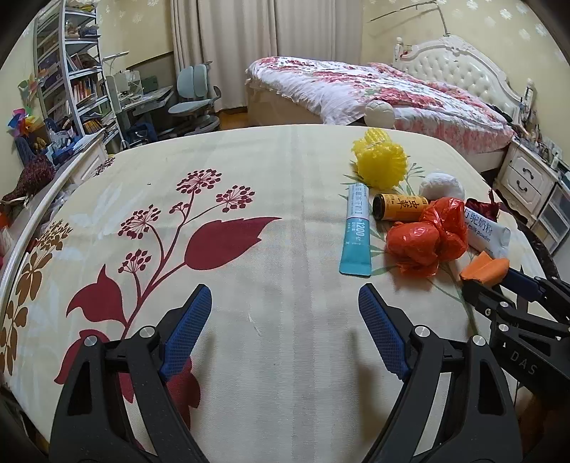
> Compare the spot at (374,156) with the spot at (438,272): which one is closer to the camera? Use a full sentence.
In this photo, of the spot at (374,156) and the spot at (438,272), the one closer to the camera is the spot at (438,272).
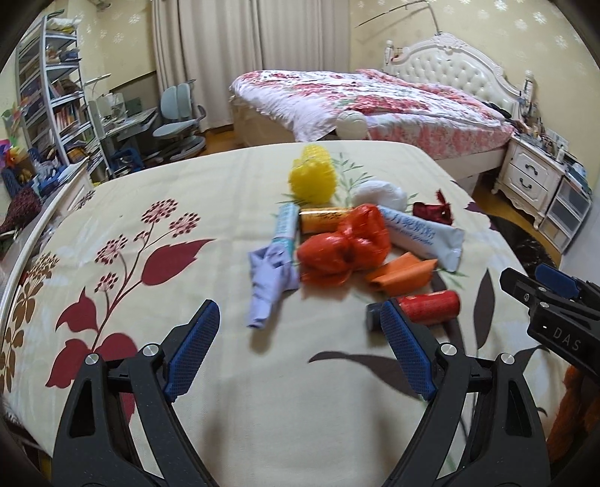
> Compare the spot at (271,69) with the spot at (395,372): which one is closer to the camera? Use a full sentence.
In this photo, of the spot at (271,69) and the spot at (395,372), the one closer to the camera is the spot at (395,372).
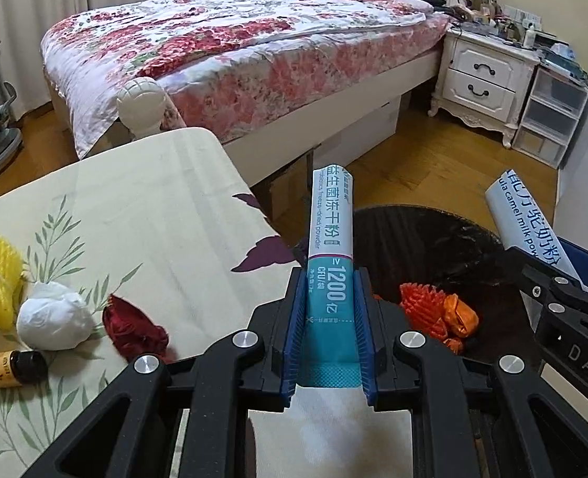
> Compare the spot at (55,187) with the spot at (108,70): which one is closer to the camera? Use a full sentence.
In this photo, of the spot at (55,187) and the spot at (108,70), the one closer to the camera is the spot at (55,187).
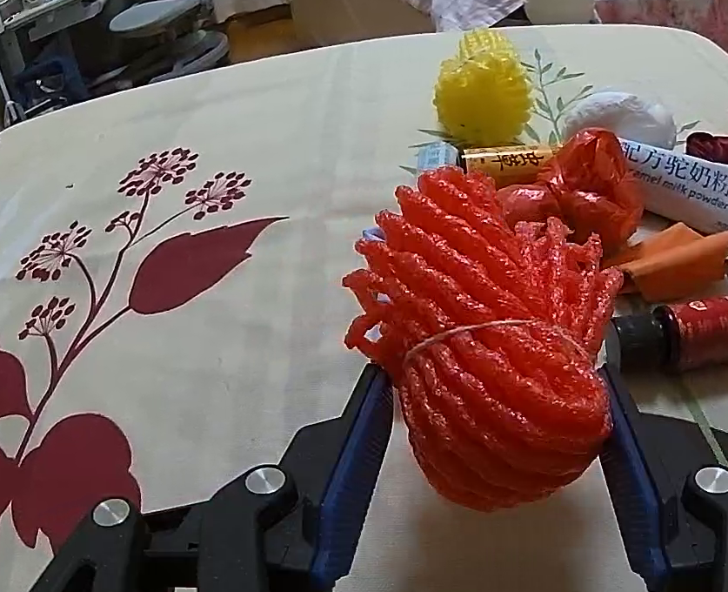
> Compare the spot at (403,244) with the spot at (304,544): which one is closer to the camera? Use a full sentence.
In this photo, of the spot at (403,244) and the spot at (304,544), the one closer to the camera is the spot at (304,544).
